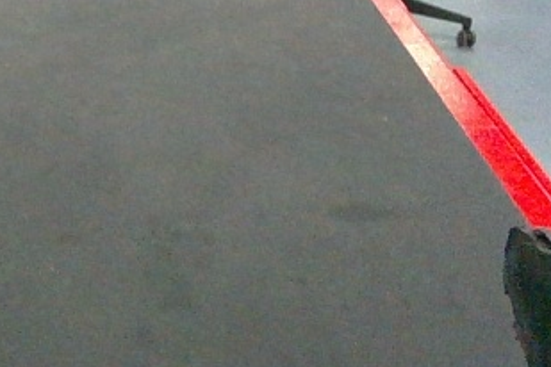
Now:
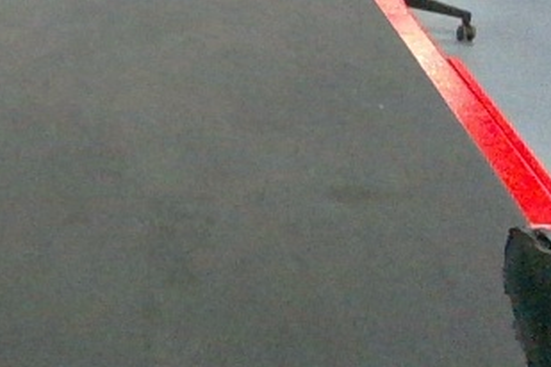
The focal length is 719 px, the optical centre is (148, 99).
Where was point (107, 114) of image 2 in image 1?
[102, 127]
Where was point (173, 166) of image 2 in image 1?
[170, 182]
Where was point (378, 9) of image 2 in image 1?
[381, 18]
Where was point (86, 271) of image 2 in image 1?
[79, 294]
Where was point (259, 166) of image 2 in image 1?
[259, 182]
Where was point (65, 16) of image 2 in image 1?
[60, 24]
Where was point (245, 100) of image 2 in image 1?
[244, 112]
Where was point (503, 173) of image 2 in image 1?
[512, 189]
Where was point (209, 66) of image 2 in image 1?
[208, 76]
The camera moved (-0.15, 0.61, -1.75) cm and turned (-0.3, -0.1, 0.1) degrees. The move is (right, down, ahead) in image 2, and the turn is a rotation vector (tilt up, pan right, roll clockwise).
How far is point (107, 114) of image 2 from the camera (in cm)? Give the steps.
In image 1: (102, 127)
Lens distortion: small
Without the rotation = (102, 127) rotated by (0.3, 0.1, -0.1) degrees = (103, 123)
Shift in y = 123 − 114 = 9 px, too small to triangulate
Depth ≈ 53.9 cm
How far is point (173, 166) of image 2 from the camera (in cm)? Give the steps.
In image 1: (170, 182)
Lens distortion: small
Without the rotation = (170, 182) rotated by (0.3, 0.1, -0.1) degrees = (171, 178)
Shift in y = 178 − 166 = 12 px
Pixels from centre = 178 − 99 = 79 px
Depth = (focal length × move down − pixels from centre × move ahead) ÷ shift = (719 × 0.61 − 79 × (-1.75)) ÷ 12 = (438.59 − (-138.25)) ÷ 12 = 576.84 ÷ 12 = 48.1 cm
